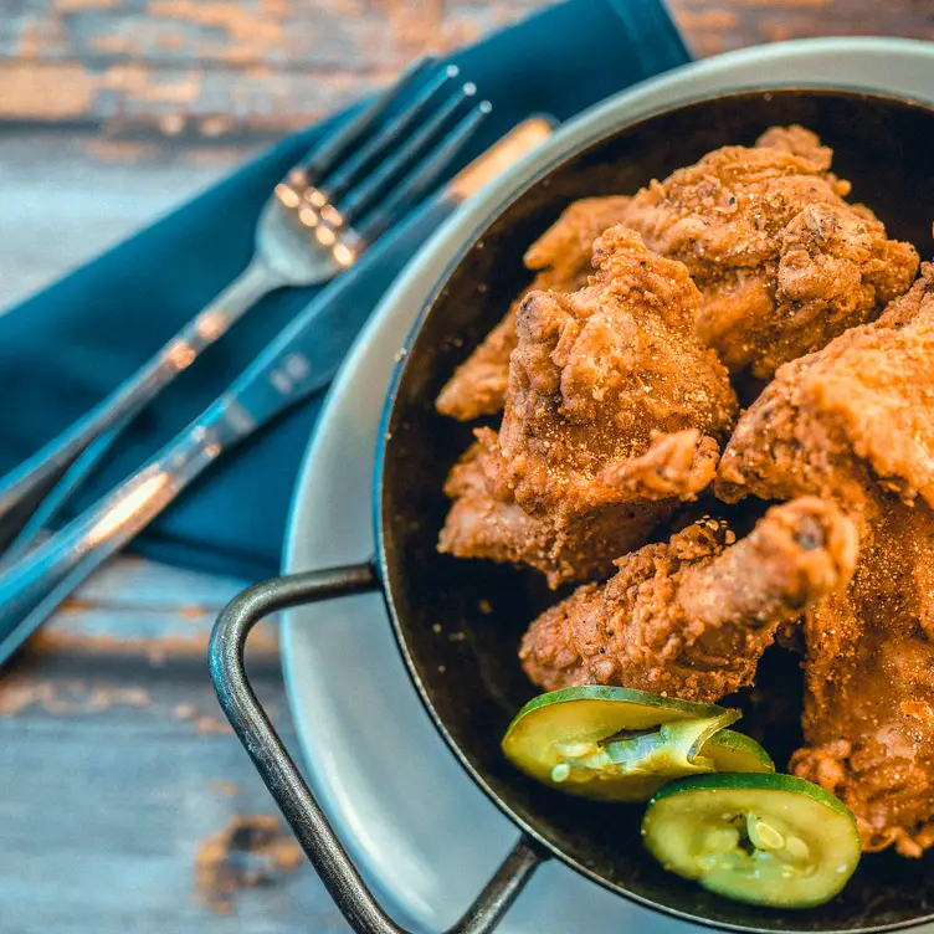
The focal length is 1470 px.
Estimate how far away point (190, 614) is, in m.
0.404
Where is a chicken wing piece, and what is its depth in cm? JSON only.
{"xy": [594, 421], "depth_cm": 29.2}
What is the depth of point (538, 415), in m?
0.292
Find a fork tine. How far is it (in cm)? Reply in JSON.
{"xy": [422, 176], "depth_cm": 39.4}
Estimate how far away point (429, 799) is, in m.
0.361
